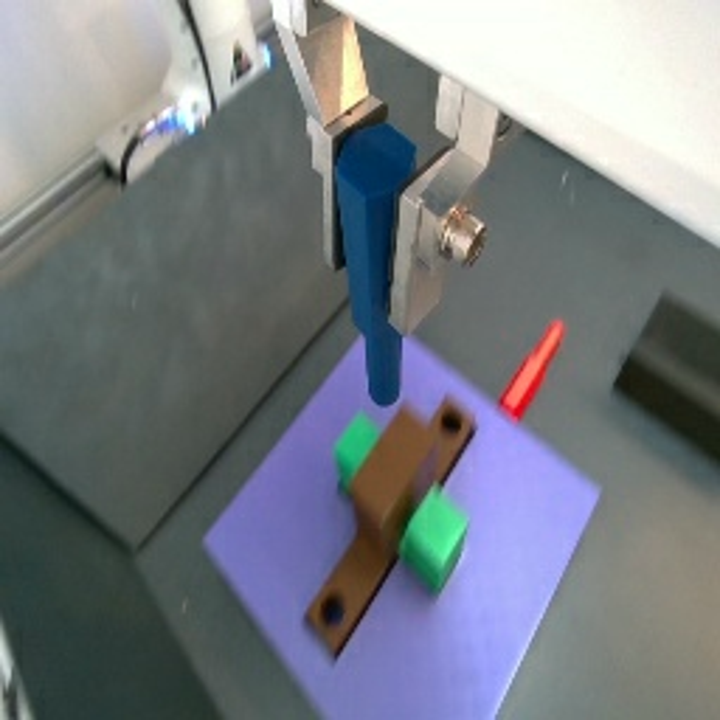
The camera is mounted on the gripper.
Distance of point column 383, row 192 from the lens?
12.6 cm
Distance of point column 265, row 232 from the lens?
47.3 cm
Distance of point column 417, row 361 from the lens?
41.7 cm
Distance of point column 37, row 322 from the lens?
37.9 cm
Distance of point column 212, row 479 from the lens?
44.7 cm
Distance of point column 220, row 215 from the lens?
45.0 cm
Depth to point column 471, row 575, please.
33.0 cm
